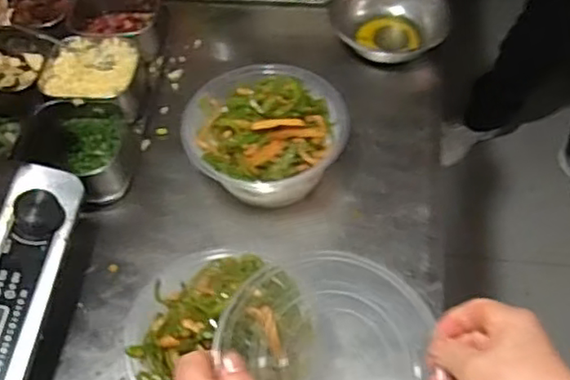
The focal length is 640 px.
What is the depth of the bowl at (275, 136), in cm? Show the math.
Edges: (180, 136), (349, 136)
True size: about 17.5 cm
Size in pixels = 349 - 180 = 169 px
Distance from the camera = focal length * true size / size in pixels = 640 * 17.5 / 169 = 66.3 cm
